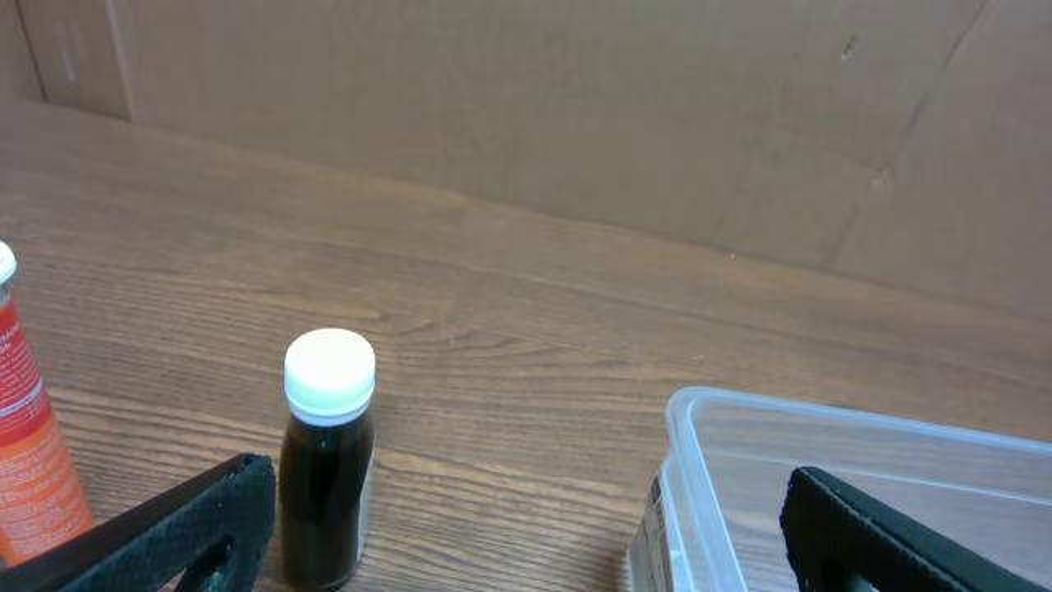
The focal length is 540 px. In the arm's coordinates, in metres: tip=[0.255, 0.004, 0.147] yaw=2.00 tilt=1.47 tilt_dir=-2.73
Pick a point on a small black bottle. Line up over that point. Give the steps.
Small black bottle: at (331, 360)
Spot straight below the gripper: below the image
Offset right in the image ~ -0.056 m
Offset up in the image ~ 0.079 m
Image right, in the arm's axes = (cos(yaw), sin(yaw)) = (cos(2.00), sin(2.00)) = (-0.416, 0.909)
Image up, in the arm's axes = (-sin(yaw), cos(yaw)) = (-0.909, -0.416)
Move = offset right * image right + offset up * image up = -0.056 * (-0.416, 0.909) + 0.079 * (-0.909, -0.416) = (-0.049, -0.084) m
Target = tip + move = (0.255, 0.004) + (-0.049, -0.084) = (0.206, -0.080) m
Distance to move = sqrt((-0.049)**2 + (-0.084)**2) = 0.097 m
Lined up before the move (within 0.02 m)? 0.097 >= 0.02, so no
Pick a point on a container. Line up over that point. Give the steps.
Container: at (962, 477)
Spot straight below the gripper: below the image
Offset right in the image ~ 0.231 m
Offset up in the image ~ 0.106 m
Image right, in the arm's axes = (cos(yaw), sin(yaw)) = (cos(2.00), sin(2.00)) = (-0.416, 0.909)
Image up, in the arm's axes = (-sin(yaw), cos(yaw)) = (-0.909, -0.416)
Move = offset right * image right + offset up * image up = 0.231 * (-0.416, 0.909) + 0.106 * (-0.909, -0.416) = (-0.192, 0.166) m
Target = tip + move = (0.255, 0.004) + (-0.192, 0.166) = (0.063, 0.170) m
Distance to move = sqrt((-0.192)**2 + 0.166**2) = 0.254 m
Lined up before the move (within 0.02 m)? 0.254 >= 0.02, so no
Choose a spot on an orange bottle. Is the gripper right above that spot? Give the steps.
Orange bottle: at (45, 512)
Spot straight below the gripper: below the image
Offset right in the image ~ -0.150 m
Offset up in the image ~ 0.057 m
Image right, in the arm's axes = (cos(yaw), sin(yaw)) = (cos(2.00), sin(2.00)) = (-0.416, 0.909)
Image up, in the arm's axes = (-sin(yaw), cos(yaw)) = (-0.909, -0.416)
Move = offset right * image right + offset up * image up = -0.150 * (-0.416, 0.909) + 0.057 * (-0.909, -0.416) = (0.011, -0.160) m
Target = tip + move = (0.255, 0.004) + (0.011, -0.160) = (0.266, -0.156) m
Distance to move = sqrt(0.011**2 + (-0.160)**2) = 0.160 m
Lined up (within 0.02 m)? 0.160 >= 0.02, so no
